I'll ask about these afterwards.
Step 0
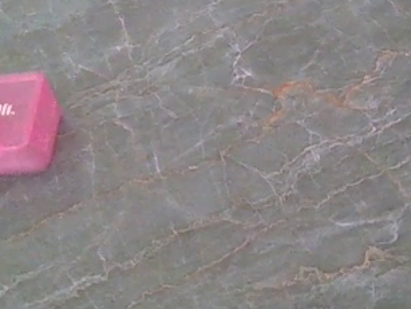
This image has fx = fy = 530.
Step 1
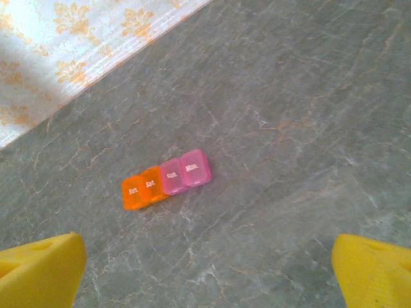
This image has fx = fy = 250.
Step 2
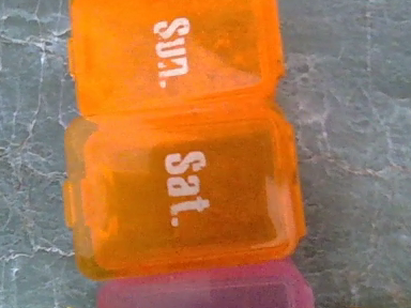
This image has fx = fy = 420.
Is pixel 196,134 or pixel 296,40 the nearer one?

Pixel 196,134, I think.

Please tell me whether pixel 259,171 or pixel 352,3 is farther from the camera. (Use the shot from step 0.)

I'd go with pixel 352,3.

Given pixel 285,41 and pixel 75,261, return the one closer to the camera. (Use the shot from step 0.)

It's pixel 75,261.

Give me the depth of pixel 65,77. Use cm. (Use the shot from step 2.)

Looks like 10.8 cm.

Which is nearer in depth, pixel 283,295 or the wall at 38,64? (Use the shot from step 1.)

It looks like pixel 283,295 is nearer.

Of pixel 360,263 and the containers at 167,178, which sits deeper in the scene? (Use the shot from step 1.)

I think the containers at 167,178.

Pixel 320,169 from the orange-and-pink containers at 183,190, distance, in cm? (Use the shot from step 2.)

The distance is about 3.7 cm.

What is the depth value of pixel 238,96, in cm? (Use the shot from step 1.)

32.7 cm, roughly.

